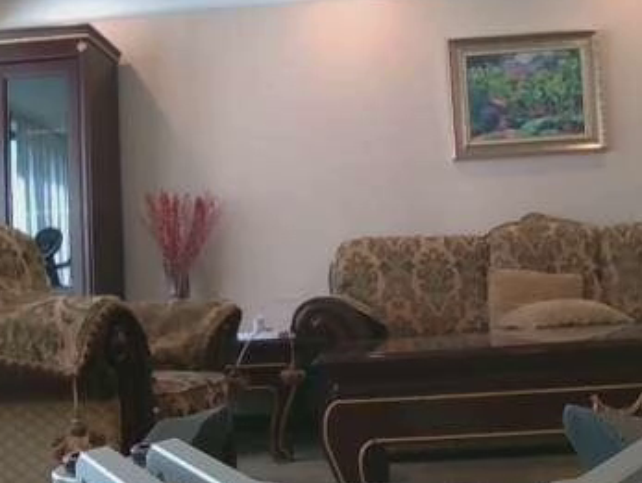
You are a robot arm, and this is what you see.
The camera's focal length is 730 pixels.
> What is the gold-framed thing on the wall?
A painting
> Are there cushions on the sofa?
Yes, there are cushions on the sofa.
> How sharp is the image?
The image is rather soft and lacks fine detail.
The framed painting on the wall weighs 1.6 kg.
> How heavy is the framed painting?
1.6 kg
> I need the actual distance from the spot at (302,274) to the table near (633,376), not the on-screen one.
Around 2.36 m.
